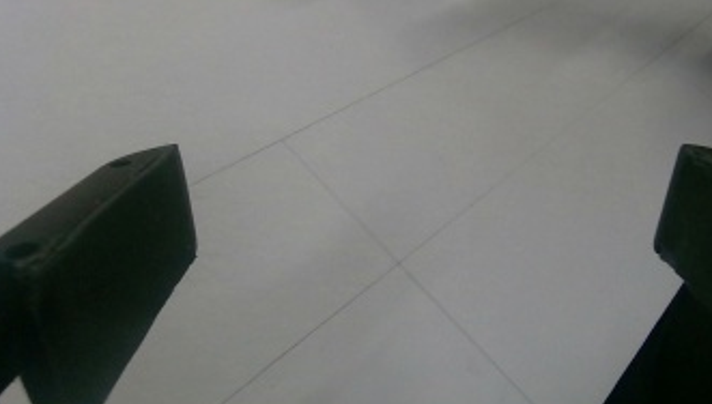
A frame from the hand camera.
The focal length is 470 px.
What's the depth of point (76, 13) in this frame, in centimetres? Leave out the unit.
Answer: 28
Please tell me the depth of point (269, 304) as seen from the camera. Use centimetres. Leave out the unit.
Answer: 20
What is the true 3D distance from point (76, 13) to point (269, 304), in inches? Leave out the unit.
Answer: 8
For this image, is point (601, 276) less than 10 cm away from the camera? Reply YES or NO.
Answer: NO
